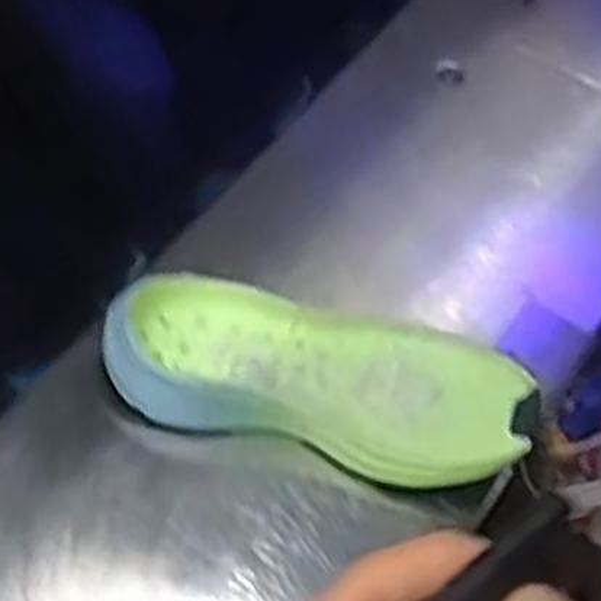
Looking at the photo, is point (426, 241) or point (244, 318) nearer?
point (244, 318)

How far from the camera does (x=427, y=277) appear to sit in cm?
69.3

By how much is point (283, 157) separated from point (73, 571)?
0.306 metres

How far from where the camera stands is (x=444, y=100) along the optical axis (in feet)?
2.614

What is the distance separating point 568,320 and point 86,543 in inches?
12.05

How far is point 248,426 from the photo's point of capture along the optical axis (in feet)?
1.946

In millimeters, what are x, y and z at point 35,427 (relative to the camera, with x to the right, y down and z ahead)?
(-144, 69, 615)

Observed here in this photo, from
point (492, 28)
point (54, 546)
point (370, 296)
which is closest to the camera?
point (54, 546)

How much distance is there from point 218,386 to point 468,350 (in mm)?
142

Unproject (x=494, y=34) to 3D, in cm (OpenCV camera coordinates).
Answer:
(14.2, -19.3, 84.1)

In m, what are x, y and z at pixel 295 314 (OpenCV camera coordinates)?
(-0.003, 0.008, 0.624)

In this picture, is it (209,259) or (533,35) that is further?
(533,35)

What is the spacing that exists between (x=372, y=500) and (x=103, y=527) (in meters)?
0.140

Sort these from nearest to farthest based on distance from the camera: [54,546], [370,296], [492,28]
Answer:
[54,546]
[370,296]
[492,28]

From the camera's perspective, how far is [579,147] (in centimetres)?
77.3

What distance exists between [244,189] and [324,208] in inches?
2.13

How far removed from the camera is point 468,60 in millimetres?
815

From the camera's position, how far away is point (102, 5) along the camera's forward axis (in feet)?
2.709

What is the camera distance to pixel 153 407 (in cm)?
58.8

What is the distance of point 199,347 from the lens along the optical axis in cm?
61.4

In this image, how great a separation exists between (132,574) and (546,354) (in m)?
0.267

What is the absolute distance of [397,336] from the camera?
63.1 cm

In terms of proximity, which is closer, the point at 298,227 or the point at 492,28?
the point at 298,227
